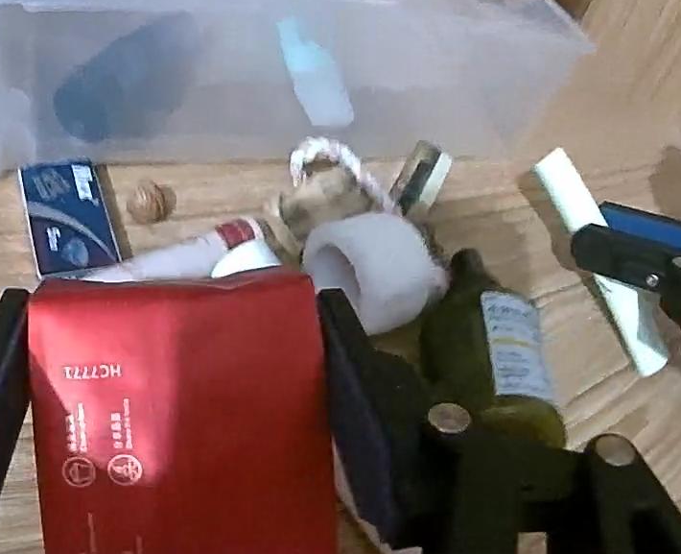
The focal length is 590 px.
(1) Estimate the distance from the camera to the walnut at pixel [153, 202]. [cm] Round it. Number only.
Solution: 20
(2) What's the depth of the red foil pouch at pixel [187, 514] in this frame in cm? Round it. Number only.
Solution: 10
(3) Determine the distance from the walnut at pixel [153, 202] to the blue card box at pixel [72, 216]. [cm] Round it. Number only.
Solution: 3
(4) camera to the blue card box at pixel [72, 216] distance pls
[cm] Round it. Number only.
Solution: 18
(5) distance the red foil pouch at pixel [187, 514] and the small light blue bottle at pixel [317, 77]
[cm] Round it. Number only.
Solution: 15
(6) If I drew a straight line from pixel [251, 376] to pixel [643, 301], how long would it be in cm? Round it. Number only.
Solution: 20
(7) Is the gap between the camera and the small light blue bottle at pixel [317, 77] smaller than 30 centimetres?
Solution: yes
